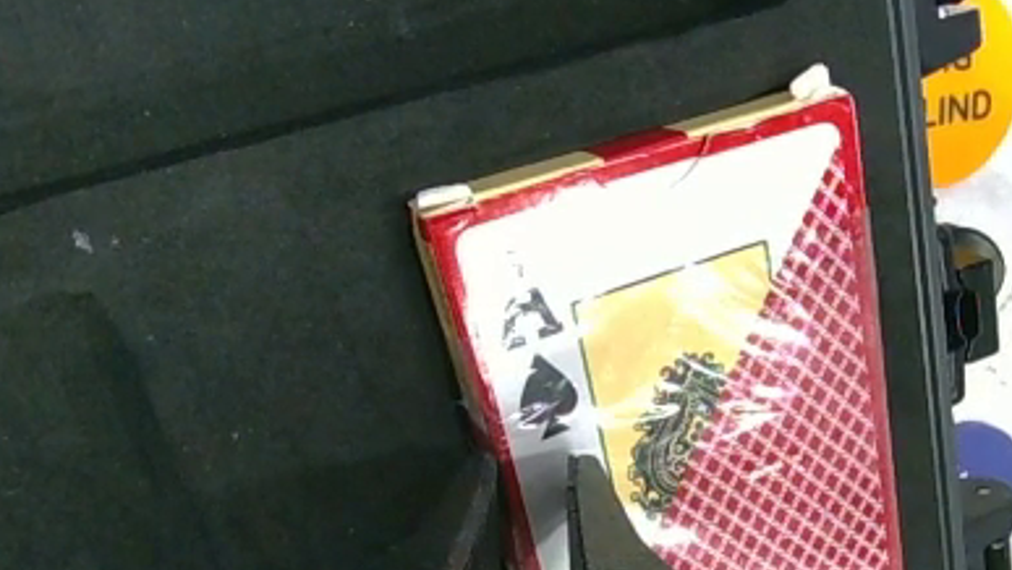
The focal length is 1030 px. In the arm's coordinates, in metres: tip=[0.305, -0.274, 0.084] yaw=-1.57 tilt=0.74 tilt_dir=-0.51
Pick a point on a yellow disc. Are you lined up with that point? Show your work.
Yellow disc: at (971, 98)
Going straight down, the gripper lands at: (535, 477)
Offset right in the picture ≈ 0.139 m
Offset up in the picture ≈ 0.053 m
Picture right, in the arm's axes = (cos(yaw), sin(yaw)) = (cos(-1.57), sin(-1.57)) = (0.001, -1.000)
Picture up, in the arm's axes = (-sin(yaw), cos(yaw)) = (1.000, 0.001)
Move = offset right * picture right + offset up * picture up = 0.139 * (0.001, -1.000) + 0.053 * (1.000, 0.001) = (0.053, -0.139) m
New position = tip + move = (0.305, -0.274) + (0.053, -0.139) = (0.358, -0.413) m
Length of the move = sqrt(0.053^2 + (-0.139)^2) = 0.149 m
Lined up (within 0.02 m)? 0.149 >= 0.02, so no
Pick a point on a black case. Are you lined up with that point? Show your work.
Black case: at (129, 1)
Going straight down, the gripper lands at: (535, 477)
Offset right in the picture ≈ -0.048 m
Offset up in the picture ≈ 0.066 m
Picture right, in the arm's axes = (cos(yaw), sin(yaw)) = (cos(-1.57), sin(-1.57)) = (0.001, -1.000)
Picture up, in the arm's axes = (-sin(yaw), cos(yaw)) = (1.000, 0.001)
Move = offset right * picture right + offset up * picture up = -0.048 * (0.001, -1.000) + 0.066 * (1.000, 0.001) = (0.066, 0.048) m
New position = tip + move = (0.305, -0.274) + (0.066, 0.048) = (0.371, -0.226) m
Length of the move = sqrt(0.066^2 + 0.048^2) = 0.082 m
Lined up (within 0.02 m)? 0.082 >= 0.02, so no
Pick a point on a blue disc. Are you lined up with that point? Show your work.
Blue disc: at (987, 453)
Going straight down, the gripper lands at: (535, 477)
Offset right in the picture ≈ 0.160 m
Offset up in the picture ≈ -0.043 m (measured parallel to the ground, though from here the point appears above the landing spot)
Picture right, in the arm's axes = (cos(yaw), sin(yaw)) = (cos(-1.57), sin(-1.57)) = (0.001, -1.000)
Picture up, in the arm's axes = (-sin(yaw), cos(yaw)) = (1.000, 0.001)
Move = offset right * picture right + offset up * picture up = 0.160 * (0.001, -1.000) + (-0.043) * (1.000, 0.001) = (-0.043, -0.160) m
New position = tip + move = (0.305, -0.274) + (-0.043, -0.160) = (0.262, -0.434) m
Length of the move = sqrt((-0.043)^2 + (-0.160)^2) = 0.166 m
Lined up (within 0.02 m)? 0.166 >= 0.02, so no
